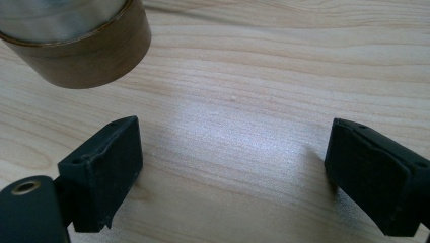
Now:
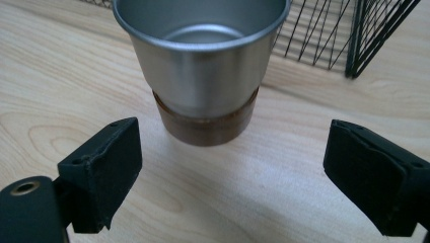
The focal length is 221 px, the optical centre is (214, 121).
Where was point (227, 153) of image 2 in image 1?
[117, 92]
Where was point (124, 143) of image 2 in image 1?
on the gripper
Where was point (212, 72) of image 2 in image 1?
out of view
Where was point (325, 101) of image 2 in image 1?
[241, 21]
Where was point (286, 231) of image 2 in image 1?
[185, 170]
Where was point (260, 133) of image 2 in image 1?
[159, 64]
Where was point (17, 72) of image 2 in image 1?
out of view
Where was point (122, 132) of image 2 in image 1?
on the gripper
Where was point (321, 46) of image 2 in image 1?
out of view
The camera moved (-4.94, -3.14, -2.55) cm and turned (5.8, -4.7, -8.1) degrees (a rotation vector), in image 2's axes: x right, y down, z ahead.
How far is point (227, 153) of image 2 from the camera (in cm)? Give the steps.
In image 1: (117, 92)
Lens distortion: small
Without the rotation = (117, 92) rotated by (-5.8, 4.7, 8.1) degrees = (142, 103)
Disparity in x = 142 - 227 = -85 px
Pixels from centre = 142 - 214 = -72 px
Depth = (focal length × move right - pixels from centre × move ahead) / disparity = (221 × (-4.94) - (-72) × (-2.55)) / (-85) = (-1091.74 - 183.6) / (-85) = -1275.34 / (-85) = 15.0 cm
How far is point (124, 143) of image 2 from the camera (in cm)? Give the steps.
In image 1: it moves with the camera, so can't triangulate
Depth ≈ 7.6 cm
